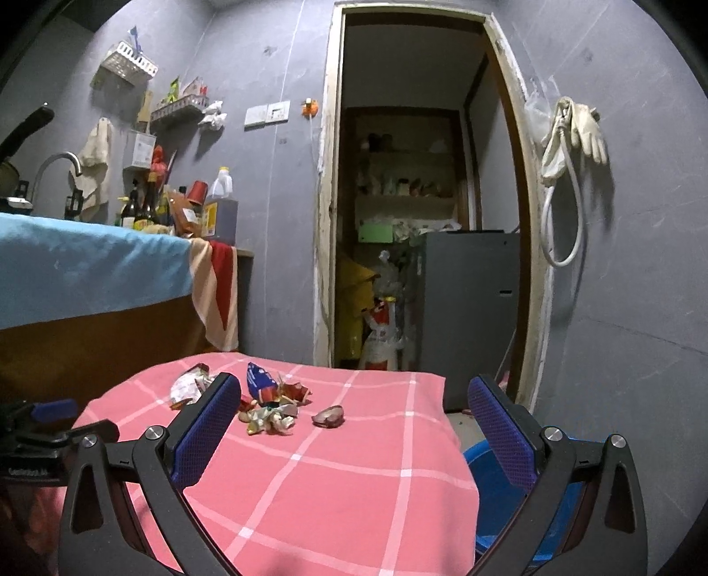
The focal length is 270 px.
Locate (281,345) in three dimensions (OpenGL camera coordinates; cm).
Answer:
(-22.4, -16.2, -84.3)

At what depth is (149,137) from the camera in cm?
70.0

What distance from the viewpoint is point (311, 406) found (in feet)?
1.171

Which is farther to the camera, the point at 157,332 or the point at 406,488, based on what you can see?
the point at 157,332

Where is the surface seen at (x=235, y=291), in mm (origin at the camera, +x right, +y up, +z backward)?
(-317, 10, -698)

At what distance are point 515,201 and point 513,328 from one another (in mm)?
650

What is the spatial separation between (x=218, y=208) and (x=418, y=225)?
1.659 metres

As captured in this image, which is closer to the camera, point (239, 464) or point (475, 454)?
point (239, 464)

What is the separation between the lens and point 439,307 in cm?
112.7

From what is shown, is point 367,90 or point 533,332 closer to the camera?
point 533,332

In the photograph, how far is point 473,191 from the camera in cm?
179.0

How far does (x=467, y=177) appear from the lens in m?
1.820

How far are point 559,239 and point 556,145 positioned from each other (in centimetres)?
31.0

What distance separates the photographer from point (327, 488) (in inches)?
7.48

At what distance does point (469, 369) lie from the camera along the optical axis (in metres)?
1.137

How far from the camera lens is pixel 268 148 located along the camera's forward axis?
0.795m

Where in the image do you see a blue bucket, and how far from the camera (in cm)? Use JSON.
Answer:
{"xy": [487, 488], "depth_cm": 33.6}

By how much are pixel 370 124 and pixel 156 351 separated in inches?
89.30
